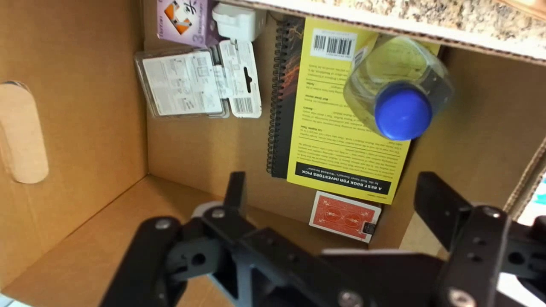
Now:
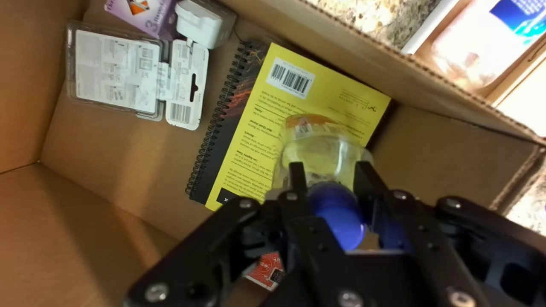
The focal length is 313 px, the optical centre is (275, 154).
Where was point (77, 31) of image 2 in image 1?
[143, 61]
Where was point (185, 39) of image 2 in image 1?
[228, 39]
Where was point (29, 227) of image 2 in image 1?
hidden
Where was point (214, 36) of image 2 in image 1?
[252, 29]
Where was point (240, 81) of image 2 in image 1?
[287, 60]
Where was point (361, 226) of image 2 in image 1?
moved
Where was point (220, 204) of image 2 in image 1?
[299, 176]
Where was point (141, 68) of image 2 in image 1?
[200, 76]
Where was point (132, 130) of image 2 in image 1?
[208, 130]
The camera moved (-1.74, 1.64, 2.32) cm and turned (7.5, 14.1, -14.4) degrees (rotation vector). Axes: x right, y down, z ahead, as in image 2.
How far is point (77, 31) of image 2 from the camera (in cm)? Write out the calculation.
Match in image 1: (143, 61)
Lens distortion: small
With the camera's turn undone = (143, 61) rotated by (-7.5, -14.1, 14.4) degrees = (75, 52)
Parallax in y = 52 - 31 = 21 px
Pixels from centre = 52 - 154 = -102 px
Depth = (focal length * move down - pixels from centre * move ahead) / parallax = (313 * 1.64 - (-102) * 2.32) / 21 = (513.32 - (-236.64)) / 21 = 749.96 / 21 = 35.7 cm
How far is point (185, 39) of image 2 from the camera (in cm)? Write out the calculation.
Match in image 1: (228, 39)
Lens distortion: small
With the camera's turn undone = (228, 39) rotated by (-7.5, -14.1, 14.4) degrees = (176, 60)
Parallax in y = 60 - 39 = 21 px
Pixels from centre = 60 - 154 = -94 px
Depth = (focal length * move down - pixels from centre * move ahead) / parallax = (313 * 1.64 - (-94) * 2.32) / 21 = (513.32 - (-218.08)) / 21 = 731.4 / 21 = 34.8 cm
